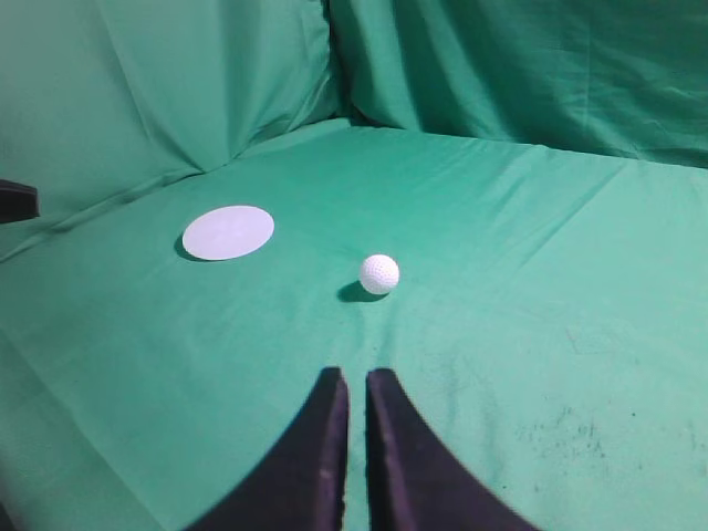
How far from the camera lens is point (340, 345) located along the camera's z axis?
0.495 metres

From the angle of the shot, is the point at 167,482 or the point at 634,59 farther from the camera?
the point at 634,59

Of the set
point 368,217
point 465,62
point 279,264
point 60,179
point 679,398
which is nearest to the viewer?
point 679,398

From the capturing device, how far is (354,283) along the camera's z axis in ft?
1.899

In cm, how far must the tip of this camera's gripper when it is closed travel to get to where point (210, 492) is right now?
31.7

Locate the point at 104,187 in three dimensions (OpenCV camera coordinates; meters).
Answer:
(-0.386, -0.089, 0.837)

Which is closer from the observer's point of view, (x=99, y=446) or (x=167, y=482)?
(x=167, y=482)

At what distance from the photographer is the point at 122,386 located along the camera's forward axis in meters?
0.498

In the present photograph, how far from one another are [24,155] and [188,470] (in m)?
0.547

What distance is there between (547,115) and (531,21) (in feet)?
0.441

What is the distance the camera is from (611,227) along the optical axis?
1.938ft

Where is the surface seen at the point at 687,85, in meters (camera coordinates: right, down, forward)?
(0.407, -0.197, 0.673)

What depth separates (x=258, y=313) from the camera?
0.562m

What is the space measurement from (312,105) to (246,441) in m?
0.763

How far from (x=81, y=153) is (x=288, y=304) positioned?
0.441 meters

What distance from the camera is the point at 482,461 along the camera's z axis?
370 mm

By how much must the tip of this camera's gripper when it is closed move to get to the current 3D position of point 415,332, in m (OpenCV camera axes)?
(0.055, 0.054, 0.374)

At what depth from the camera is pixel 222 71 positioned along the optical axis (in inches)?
35.24

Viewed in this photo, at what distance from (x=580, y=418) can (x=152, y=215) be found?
66.3 centimetres

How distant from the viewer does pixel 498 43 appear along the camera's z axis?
81.2cm

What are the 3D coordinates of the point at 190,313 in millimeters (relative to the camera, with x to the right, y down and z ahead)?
(-177, 73, 583)

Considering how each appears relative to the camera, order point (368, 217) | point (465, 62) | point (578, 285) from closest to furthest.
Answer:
1. point (578, 285)
2. point (368, 217)
3. point (465, 62)

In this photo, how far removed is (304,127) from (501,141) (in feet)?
1.259

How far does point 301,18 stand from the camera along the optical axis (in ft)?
3.081

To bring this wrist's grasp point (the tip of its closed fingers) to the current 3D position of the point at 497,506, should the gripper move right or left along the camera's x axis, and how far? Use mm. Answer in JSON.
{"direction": "right", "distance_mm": 19}

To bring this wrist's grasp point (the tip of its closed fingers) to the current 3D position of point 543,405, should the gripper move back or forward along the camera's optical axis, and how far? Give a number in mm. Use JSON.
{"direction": "forward", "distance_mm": 283}

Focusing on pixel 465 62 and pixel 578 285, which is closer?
pixel 578 285
